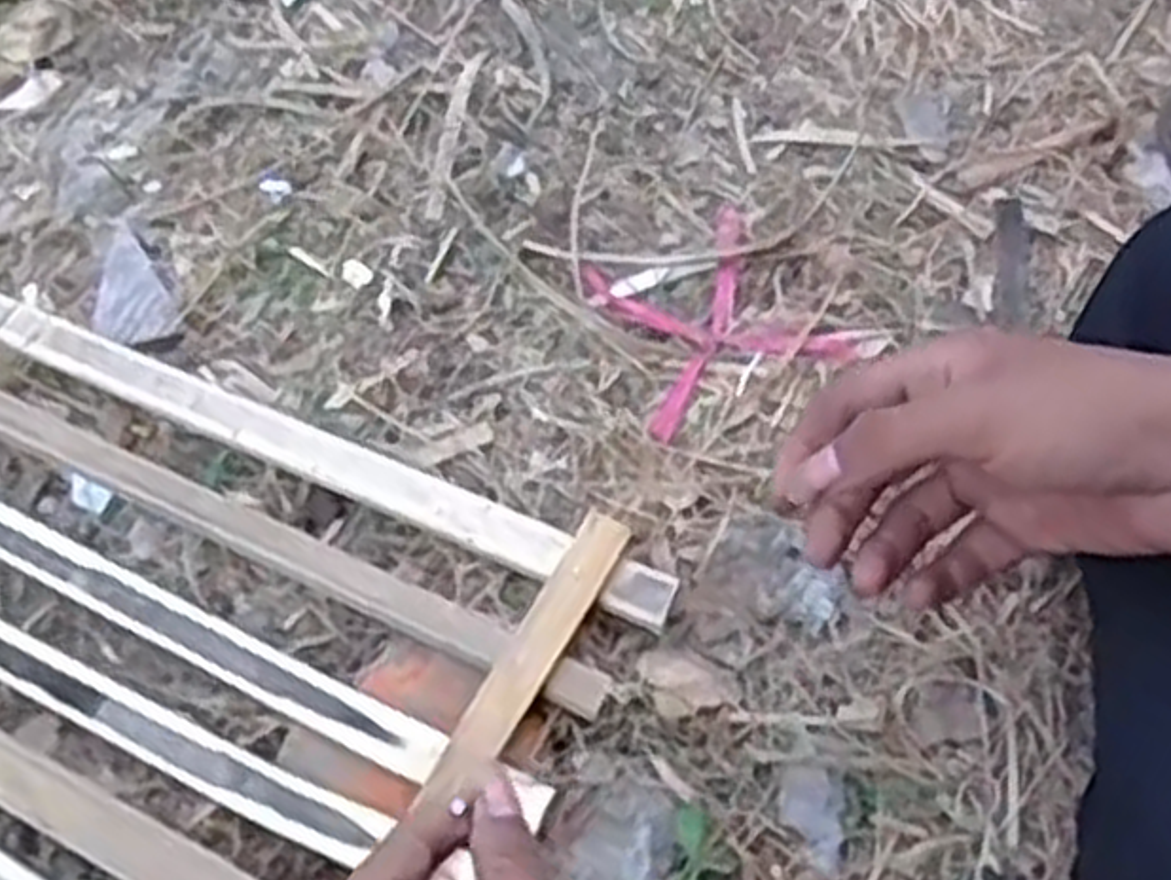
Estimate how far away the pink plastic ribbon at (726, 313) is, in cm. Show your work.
Edge pixels: (651, 438), (883, 337)
Physical size ≈ 10.6 cm
Size in pixels = sqrt((883 - 651)^2 + (438 - 337)^2) = 253 px
Focal length ≈ 1410 px
Depth = focal length * physical size / size in pixels = 1410 * 10.6 / 253 = 59.1 cm
